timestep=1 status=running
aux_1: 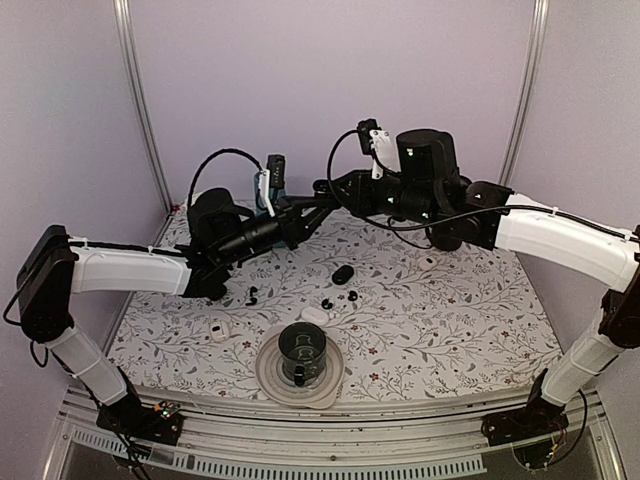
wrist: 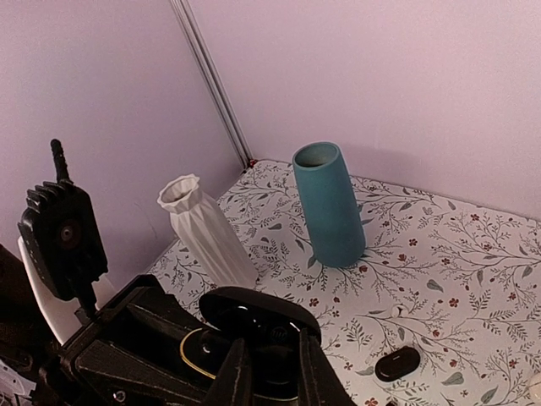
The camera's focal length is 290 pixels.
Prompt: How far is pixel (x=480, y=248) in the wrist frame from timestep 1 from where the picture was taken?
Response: 41.9 centimeters

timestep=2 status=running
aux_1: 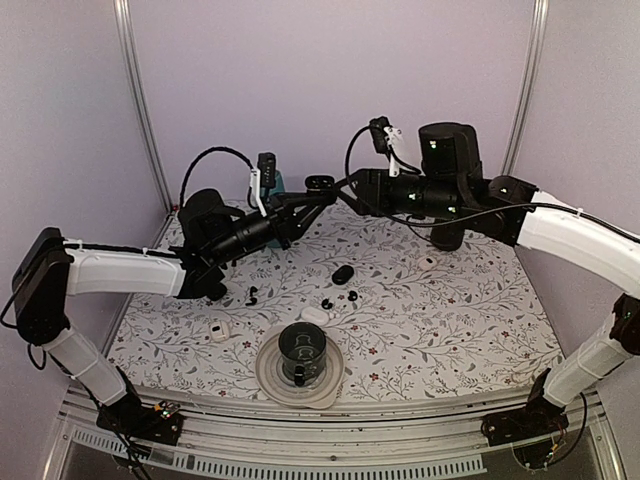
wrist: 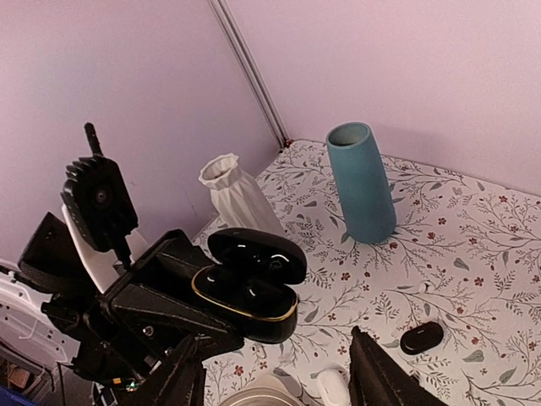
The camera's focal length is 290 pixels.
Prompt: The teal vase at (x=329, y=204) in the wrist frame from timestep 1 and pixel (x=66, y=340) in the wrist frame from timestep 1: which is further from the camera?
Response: the teal vase at (x=329, y=204) in the wrist frame from timestep 1

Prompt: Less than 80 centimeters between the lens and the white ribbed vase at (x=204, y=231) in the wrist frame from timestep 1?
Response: yes

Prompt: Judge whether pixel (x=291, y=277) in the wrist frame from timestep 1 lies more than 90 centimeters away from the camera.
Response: no

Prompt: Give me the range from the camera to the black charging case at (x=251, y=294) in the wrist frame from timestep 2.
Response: 11.8 centimeters

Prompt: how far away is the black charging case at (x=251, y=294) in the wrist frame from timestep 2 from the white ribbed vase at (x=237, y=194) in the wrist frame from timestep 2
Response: 32.4 centimeters

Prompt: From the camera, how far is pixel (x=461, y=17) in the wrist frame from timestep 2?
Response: 31.9 centimeters

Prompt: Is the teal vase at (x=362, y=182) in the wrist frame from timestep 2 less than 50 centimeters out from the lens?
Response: yes

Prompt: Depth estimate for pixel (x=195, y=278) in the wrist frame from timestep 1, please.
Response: 58.6 centimeters

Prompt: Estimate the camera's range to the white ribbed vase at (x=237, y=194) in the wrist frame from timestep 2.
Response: 43.6 centimeters

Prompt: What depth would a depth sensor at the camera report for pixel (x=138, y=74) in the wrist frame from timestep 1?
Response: 58.3 centimeters

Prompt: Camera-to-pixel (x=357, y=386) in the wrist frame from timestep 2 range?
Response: 8.3 centimeters

